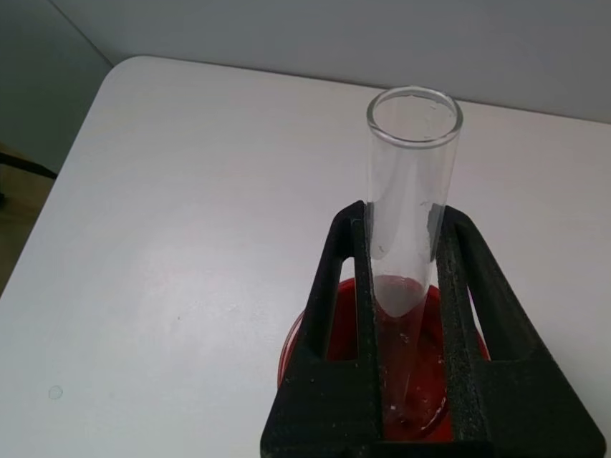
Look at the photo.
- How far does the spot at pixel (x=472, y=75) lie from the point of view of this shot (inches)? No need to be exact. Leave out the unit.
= 11
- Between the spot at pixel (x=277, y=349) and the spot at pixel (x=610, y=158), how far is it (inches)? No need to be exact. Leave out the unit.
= 9
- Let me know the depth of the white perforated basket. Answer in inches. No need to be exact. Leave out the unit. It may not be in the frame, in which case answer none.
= none
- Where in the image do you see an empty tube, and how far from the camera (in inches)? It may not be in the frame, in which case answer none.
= (x=413, y=166), 4 in
